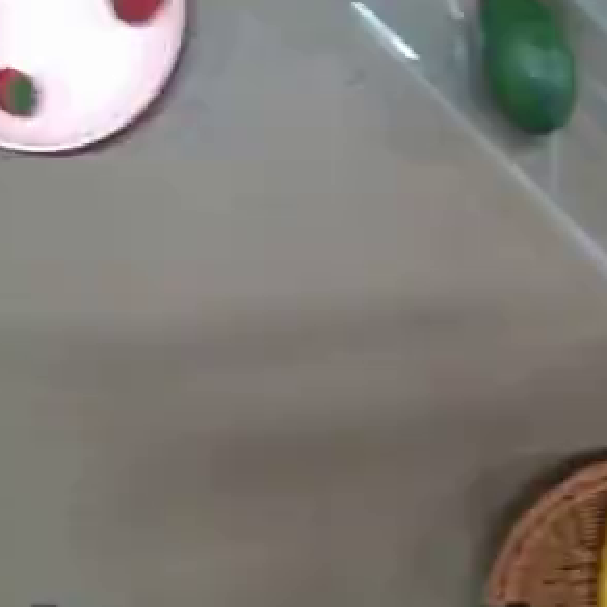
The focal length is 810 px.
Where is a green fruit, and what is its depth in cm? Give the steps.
Position in the image: (522, 42)
Edges: (482, 74), (566, 43)
Size in the image = sqrt((566 - 482)^2 + (74 - 43)^2) = 90 px
Actual size ≈ 5.4 cm
Depth = focal length * actual size / size in the image = 810 * 5.4 / 90 = 48.6 cm
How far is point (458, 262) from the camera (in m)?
0.608
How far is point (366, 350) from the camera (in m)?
0.621
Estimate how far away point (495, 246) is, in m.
0.606
